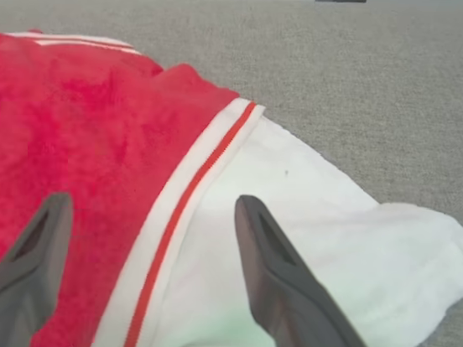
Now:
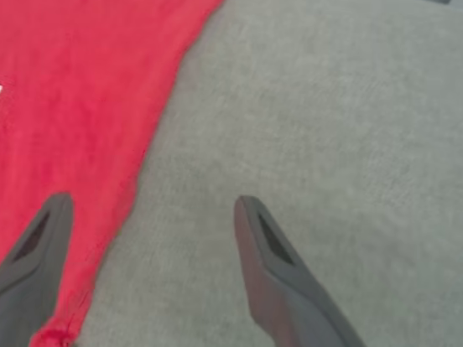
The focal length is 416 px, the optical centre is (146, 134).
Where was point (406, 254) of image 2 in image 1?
[397, 148]
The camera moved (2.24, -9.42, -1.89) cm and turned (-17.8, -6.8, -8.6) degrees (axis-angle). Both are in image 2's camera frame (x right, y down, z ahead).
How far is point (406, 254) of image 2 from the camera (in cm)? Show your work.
In image 1: (397, 148)
Lens distortion: small
With the camera's turn undone = (397, 148) rotated by (17.8, 6.8, 8.6) degrees = (482, 58)
Parallax in y = 58 - 254 = -196 px
Pixels from centre = 58 - 134 = -76 px
Depth = (focal length * move down - pixels from centre * move ahead) / parallax = (416 * (-9.42) - (-76) * (-1.89)) / (-196) = (-3918.72 - 143.64) / (-196) = -4062.36 / (-196) = 20.7 cm
